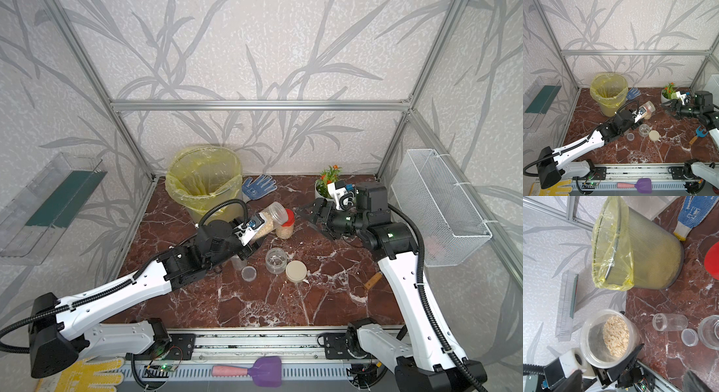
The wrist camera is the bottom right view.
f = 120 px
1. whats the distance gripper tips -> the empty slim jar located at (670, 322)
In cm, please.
roughly 30.9 cm
